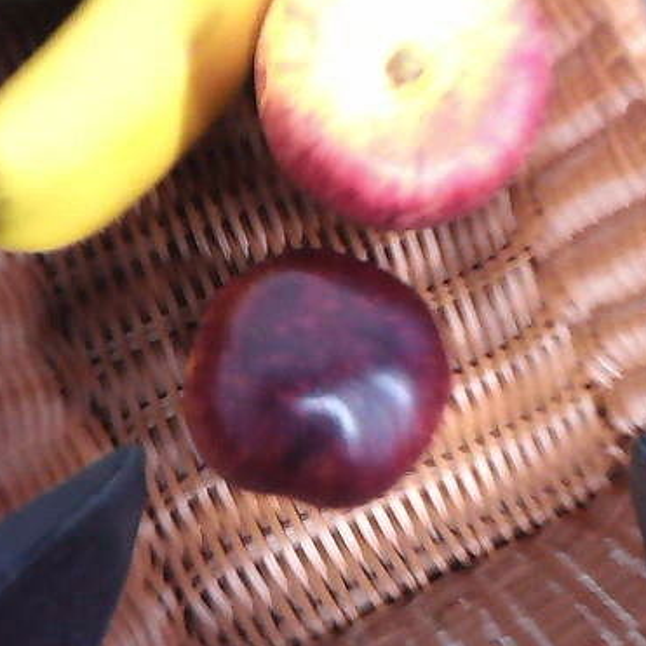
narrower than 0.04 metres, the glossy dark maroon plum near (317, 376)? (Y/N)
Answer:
N
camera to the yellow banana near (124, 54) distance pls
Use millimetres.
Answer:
It's 181 millimetres away.
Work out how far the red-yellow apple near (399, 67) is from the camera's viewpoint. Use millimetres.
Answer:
Maybe 170 millimetres.
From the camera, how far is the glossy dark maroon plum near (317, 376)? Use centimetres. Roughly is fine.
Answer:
Depth: 16 centimetres.
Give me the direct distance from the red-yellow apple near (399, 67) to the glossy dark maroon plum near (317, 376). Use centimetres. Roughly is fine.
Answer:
Somewhere around 7 centimetres.
